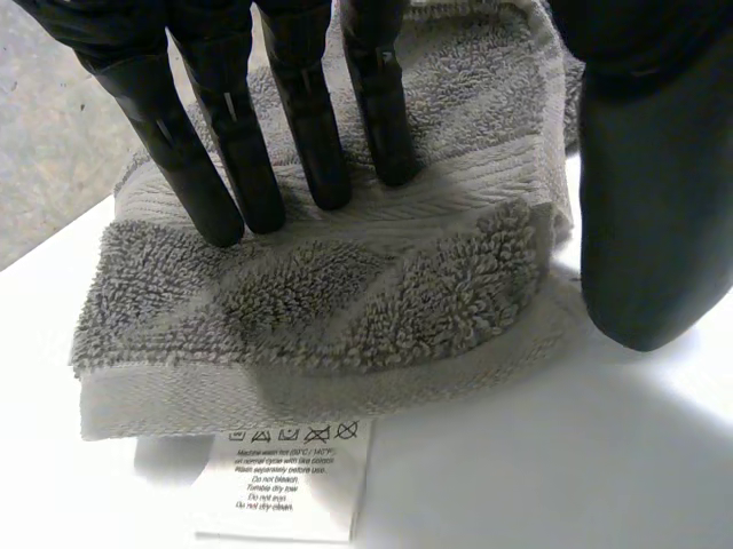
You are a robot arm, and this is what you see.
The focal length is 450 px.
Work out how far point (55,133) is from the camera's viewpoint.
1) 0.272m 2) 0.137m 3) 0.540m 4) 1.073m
3) 0.540m
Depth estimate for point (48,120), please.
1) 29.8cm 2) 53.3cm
2) 53.3cm
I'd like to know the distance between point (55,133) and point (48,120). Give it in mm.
15mm
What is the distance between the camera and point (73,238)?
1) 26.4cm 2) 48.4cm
2) 48.4cm
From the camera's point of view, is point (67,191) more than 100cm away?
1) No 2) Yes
1) No
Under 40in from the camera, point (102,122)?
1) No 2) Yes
2) Yes
